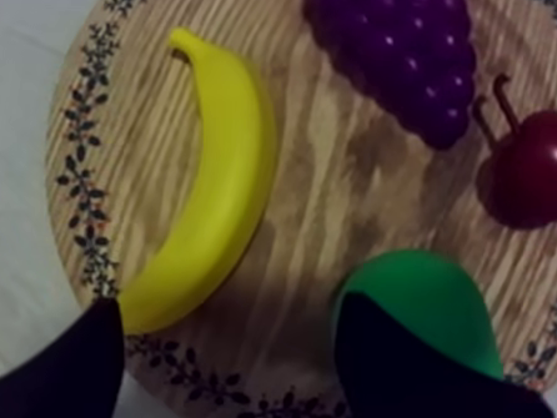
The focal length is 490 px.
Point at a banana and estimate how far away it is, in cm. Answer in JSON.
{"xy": [210, 196], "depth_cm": 21.4}
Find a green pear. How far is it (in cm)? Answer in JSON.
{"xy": [427, 302], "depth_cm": 16.7}
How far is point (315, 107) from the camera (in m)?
0.24
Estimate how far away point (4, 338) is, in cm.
27.7
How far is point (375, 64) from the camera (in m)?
0.21
